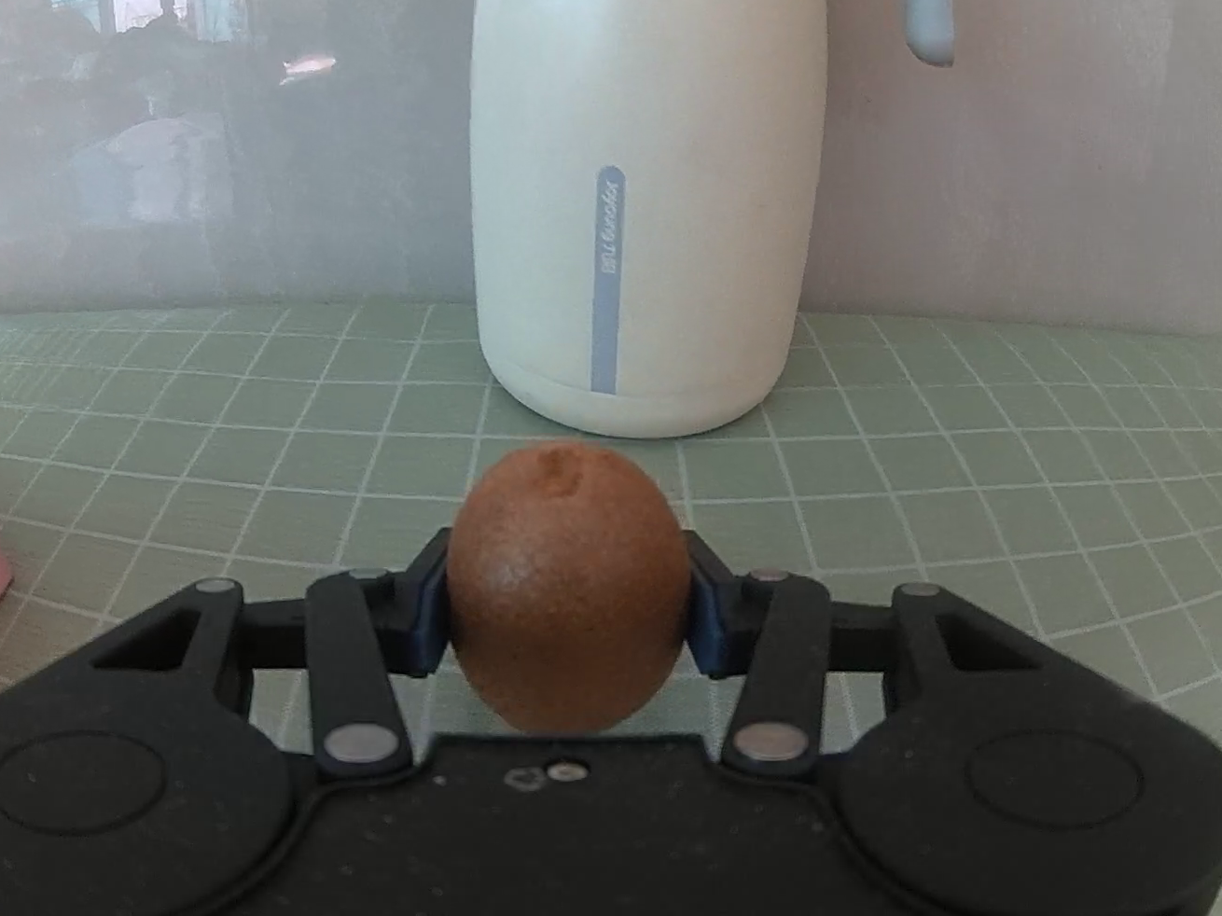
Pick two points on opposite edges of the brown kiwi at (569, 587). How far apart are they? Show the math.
Real size ≈ 3.7 cm
Opposite edges: (448, 587), (688, 587)
Apparent size = 688 - 448 = 240 px
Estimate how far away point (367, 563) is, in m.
0.200
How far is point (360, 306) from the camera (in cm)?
33.6
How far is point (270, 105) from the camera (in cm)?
31.1
